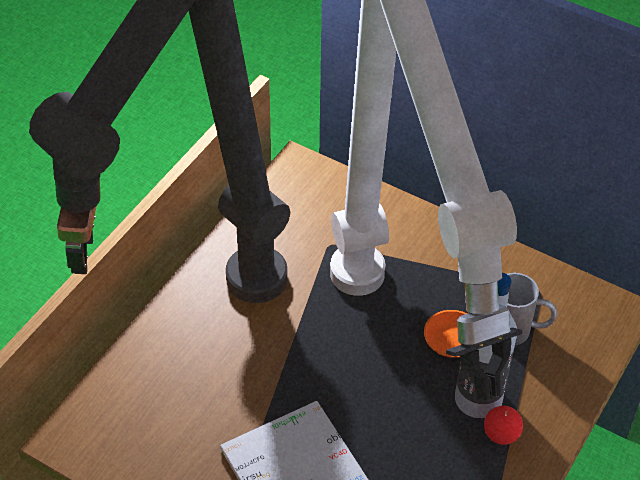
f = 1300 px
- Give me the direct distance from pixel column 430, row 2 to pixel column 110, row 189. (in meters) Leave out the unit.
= 1.22
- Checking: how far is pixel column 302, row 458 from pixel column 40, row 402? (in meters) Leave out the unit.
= 0.45
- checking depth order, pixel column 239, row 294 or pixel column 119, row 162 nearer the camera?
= pixel column 239, row 294
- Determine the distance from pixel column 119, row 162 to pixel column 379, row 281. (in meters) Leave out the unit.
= 1.22
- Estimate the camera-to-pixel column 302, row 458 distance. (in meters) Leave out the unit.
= 1.99
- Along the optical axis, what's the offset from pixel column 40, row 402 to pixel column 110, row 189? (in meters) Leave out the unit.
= 1.05
